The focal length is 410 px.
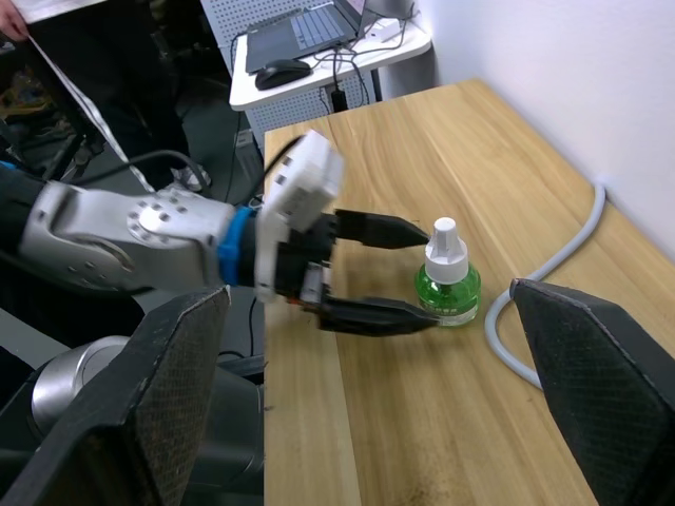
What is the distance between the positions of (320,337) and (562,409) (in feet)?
0.826

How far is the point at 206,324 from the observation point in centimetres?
8.7

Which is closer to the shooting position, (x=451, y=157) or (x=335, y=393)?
(x=335, y=393)

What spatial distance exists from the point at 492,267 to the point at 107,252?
0.286 m

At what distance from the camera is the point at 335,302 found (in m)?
0.270

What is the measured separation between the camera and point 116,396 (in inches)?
2.36

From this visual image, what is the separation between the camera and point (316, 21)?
959 millimetres

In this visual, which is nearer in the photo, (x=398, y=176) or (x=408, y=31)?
(x=398, y=176)

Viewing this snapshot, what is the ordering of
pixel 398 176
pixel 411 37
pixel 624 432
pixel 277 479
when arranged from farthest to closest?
1. pixel 411 37
2. pixel 398 176
3. pixel 277 479
4. pixel 624 432

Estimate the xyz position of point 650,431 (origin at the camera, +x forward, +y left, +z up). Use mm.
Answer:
(60, -46, -27)

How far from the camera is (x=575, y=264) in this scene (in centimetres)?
32.4

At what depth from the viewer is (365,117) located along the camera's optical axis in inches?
22.70

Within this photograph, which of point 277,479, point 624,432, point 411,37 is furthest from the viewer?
point 411,37

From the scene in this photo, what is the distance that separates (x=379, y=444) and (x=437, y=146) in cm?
34.9

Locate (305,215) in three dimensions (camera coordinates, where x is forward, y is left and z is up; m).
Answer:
(0.259, 0.020, 0.022)

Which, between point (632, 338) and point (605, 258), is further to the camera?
point (605, 258)

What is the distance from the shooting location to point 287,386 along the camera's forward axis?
0.994ft

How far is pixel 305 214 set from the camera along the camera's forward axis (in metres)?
0.258

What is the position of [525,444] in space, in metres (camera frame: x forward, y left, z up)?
(0.239, -0.111, -0.113)

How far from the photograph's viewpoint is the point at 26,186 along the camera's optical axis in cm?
26.8

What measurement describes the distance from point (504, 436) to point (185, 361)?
231 millimetres

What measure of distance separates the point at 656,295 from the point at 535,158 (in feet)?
0.628

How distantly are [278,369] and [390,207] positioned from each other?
0.203m
